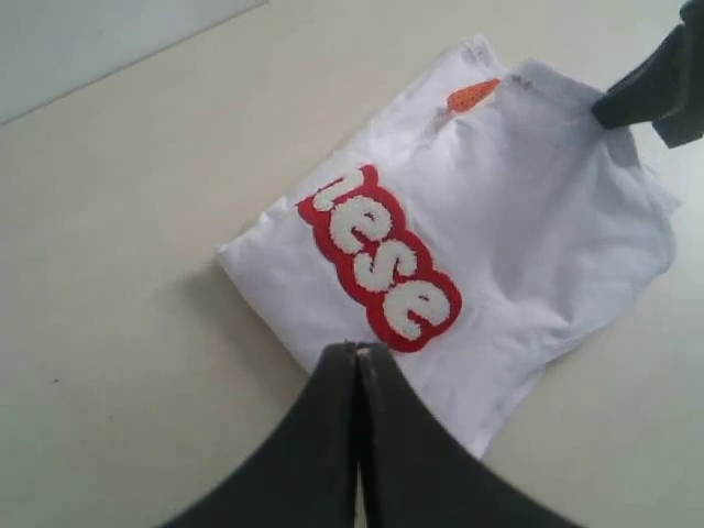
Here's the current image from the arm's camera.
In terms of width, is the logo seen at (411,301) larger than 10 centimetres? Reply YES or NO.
NO
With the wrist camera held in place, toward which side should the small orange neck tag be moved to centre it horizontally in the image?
left
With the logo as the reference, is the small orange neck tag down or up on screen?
up
